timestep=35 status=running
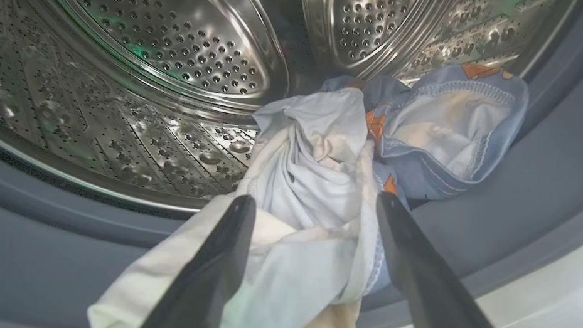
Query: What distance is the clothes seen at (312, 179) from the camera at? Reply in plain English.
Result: The depth is 0.166 metres.
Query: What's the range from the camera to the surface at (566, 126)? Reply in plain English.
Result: Around 0.116 metres.
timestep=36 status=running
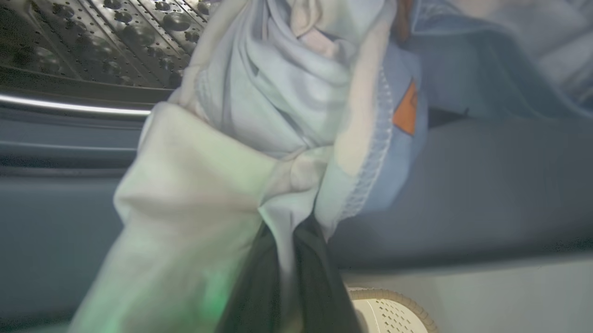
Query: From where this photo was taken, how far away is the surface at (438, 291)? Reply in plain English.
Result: About 0.349 metres.
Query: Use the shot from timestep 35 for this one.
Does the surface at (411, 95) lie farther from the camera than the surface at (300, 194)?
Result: yes
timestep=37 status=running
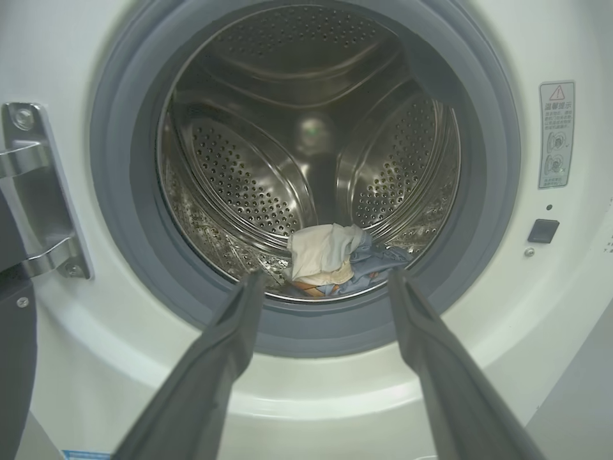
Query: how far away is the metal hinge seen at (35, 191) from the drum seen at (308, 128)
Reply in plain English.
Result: About 0.385 metres.
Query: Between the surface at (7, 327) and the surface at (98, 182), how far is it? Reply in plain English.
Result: Roughly 0.110 metres.
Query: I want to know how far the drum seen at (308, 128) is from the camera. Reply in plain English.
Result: It's roughly 0.525 metres from the lens.
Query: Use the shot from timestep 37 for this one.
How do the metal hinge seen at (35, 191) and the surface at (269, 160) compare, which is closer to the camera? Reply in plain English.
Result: The metal hinge seen at (35, 191) sits closer.
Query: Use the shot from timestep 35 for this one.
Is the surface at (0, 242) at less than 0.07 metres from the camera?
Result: no
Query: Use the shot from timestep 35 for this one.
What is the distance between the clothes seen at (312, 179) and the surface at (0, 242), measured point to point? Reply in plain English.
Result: About 0.137 metres, straight-line.
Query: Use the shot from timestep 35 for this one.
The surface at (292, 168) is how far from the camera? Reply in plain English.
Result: 0.173 metres from the camera.
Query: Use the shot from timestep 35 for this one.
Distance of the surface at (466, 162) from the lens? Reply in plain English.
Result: Looks like 0.156 metres.
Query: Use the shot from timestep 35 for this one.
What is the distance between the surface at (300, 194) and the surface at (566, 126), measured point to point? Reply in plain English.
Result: ~0.127 metres
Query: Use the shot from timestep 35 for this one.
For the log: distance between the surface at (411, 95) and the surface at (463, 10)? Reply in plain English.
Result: The distance is about 0.232 metres.
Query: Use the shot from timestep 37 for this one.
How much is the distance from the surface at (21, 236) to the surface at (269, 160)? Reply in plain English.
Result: That's roughly 0.393 metres.
